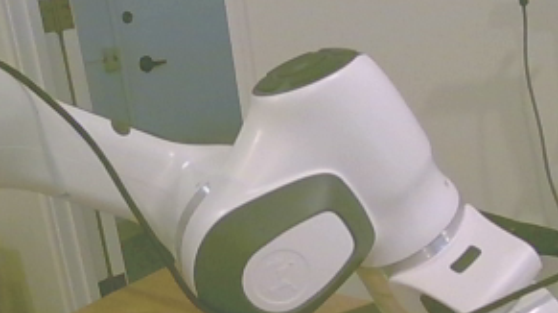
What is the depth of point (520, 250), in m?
0.460
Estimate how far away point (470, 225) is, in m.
0.487
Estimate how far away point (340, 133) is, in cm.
43.7
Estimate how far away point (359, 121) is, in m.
0.439
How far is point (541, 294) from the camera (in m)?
0.460
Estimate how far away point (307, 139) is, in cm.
43.6
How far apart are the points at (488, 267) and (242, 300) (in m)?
0.150
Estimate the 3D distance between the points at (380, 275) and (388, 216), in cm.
4.7
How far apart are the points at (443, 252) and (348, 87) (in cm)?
12.4
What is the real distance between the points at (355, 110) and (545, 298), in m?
0.163
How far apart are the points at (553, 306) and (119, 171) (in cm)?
29.1
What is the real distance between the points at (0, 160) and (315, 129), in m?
0.184
